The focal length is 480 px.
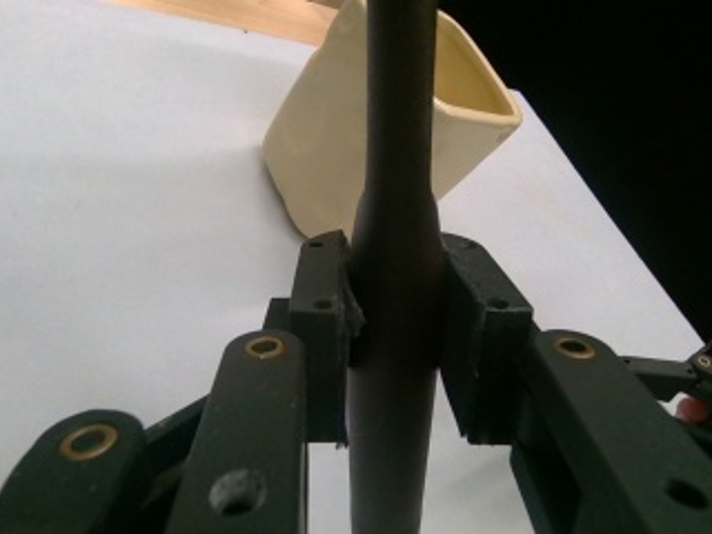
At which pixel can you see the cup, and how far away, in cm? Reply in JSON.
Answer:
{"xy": [334, 143], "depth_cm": 23.3}

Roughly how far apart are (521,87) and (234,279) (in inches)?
49.08

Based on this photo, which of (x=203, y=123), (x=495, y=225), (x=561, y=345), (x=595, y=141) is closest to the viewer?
(x=561, y=345)

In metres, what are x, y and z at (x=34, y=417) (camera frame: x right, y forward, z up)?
(-0.109, 0.158, -0.051)

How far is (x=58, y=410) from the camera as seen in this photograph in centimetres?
16.4

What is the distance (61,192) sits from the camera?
20.7 cm

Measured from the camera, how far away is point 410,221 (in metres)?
0.09

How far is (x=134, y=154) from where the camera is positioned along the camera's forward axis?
0.789ft

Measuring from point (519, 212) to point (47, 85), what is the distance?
37.1 centimetres

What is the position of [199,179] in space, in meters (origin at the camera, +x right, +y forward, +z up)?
(-0.084, 0.256, 0.047)

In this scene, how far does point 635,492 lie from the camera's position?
4.9 centimetres

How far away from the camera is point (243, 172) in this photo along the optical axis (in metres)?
0.28

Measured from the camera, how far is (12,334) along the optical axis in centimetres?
16.7

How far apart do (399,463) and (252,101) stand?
0.891 ft

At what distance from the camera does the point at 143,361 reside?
189 mm

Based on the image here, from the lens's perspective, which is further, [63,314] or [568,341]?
[63,314]

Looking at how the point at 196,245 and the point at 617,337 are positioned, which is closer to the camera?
the point at 196,245

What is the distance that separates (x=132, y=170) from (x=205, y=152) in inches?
1.82
